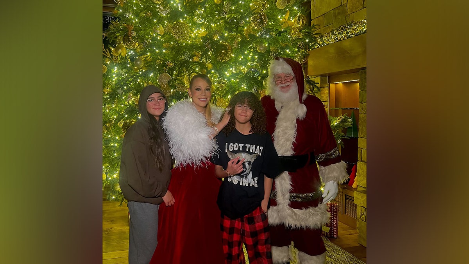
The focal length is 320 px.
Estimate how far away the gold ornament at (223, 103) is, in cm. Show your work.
Endpoints: (215, 103), (228, 103)
Real span ≈ 9.0 cm
Span in pixels = 228 − 215 = 13 px
Depth = focal length × real span / span in pixels = 320 × 9.0 / 13 = 221.5 cm
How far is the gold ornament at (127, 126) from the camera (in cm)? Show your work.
Endpoints: (133, 120), (123, 132)
Real span ≈ 10.3 cm
Span in pixels = √((133 − 123)² + (132 − 120)²) = 16 px
Depth = focal length × real span / span in pixels = 320 × 10.3 / 16 = 206.0 cm
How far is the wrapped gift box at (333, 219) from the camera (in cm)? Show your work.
Endpoints: (331, 202), (330, 238)
Real span ≈ 32.7 cm
Span in pixels = √((331 − 330)² + (238 − 202)²) = 36 px
Depth = focal length × real span / span in pixels = 320 × 32.7 / 36 = 290.7 cm
